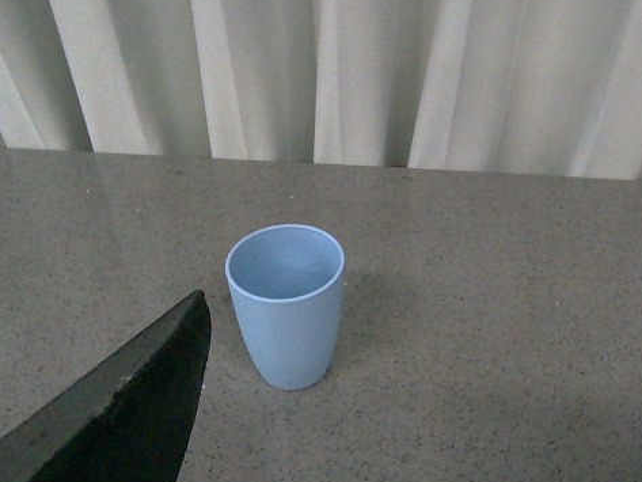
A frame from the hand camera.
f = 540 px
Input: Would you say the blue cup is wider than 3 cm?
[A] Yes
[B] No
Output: A
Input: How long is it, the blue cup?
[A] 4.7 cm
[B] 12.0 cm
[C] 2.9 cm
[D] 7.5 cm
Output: B
